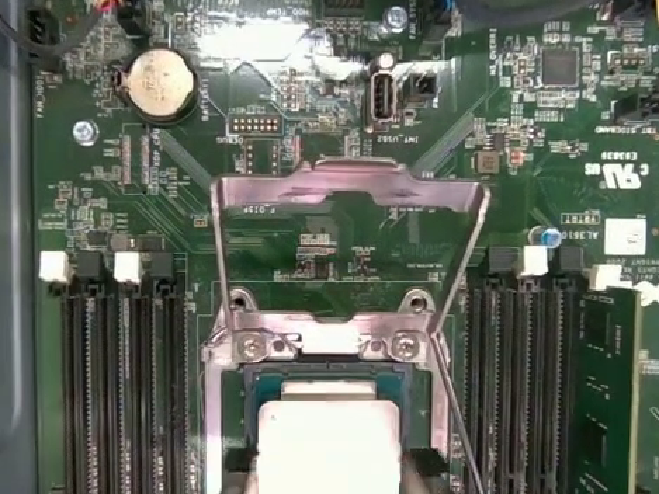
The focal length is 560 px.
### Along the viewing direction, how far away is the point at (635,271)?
roughly 18.4 cm

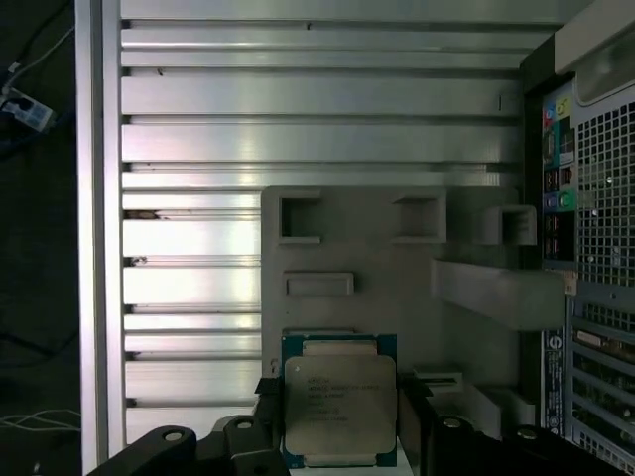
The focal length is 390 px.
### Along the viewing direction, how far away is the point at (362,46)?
roughly 32.9 cm

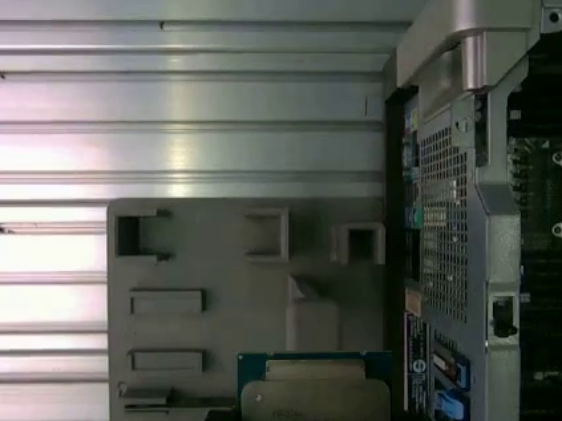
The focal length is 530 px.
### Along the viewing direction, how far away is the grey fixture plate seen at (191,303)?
roughly 39.7 cm

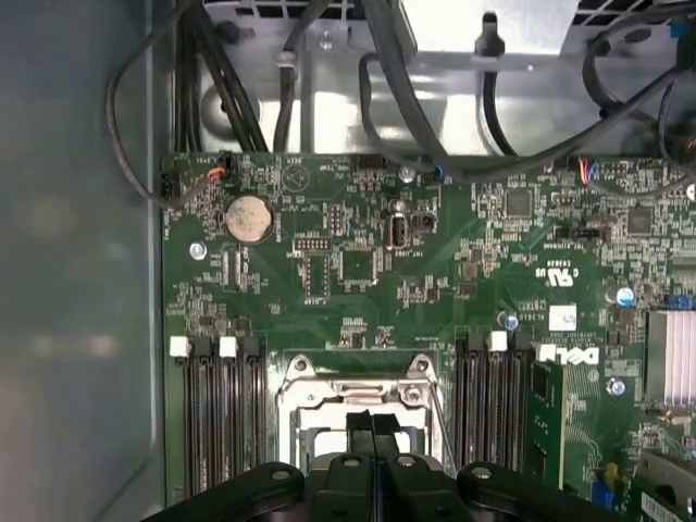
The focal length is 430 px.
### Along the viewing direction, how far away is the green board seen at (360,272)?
roughly 20.1 cm

